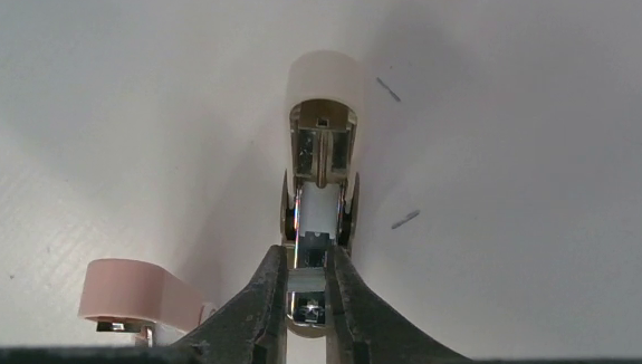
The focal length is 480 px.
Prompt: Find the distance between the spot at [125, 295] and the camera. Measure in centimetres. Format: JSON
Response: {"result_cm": 12.7}

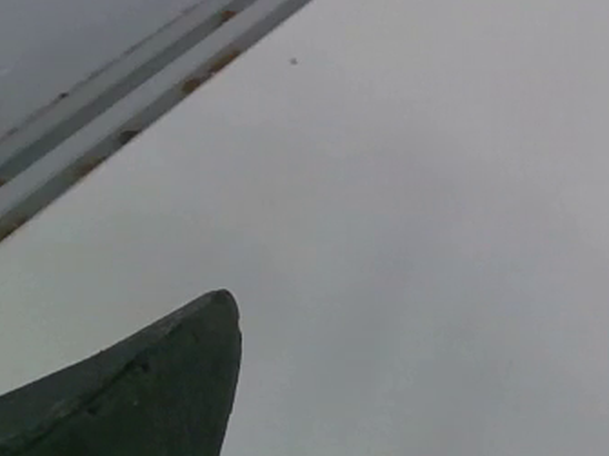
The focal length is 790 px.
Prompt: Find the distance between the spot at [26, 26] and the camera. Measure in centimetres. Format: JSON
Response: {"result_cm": 34.9}

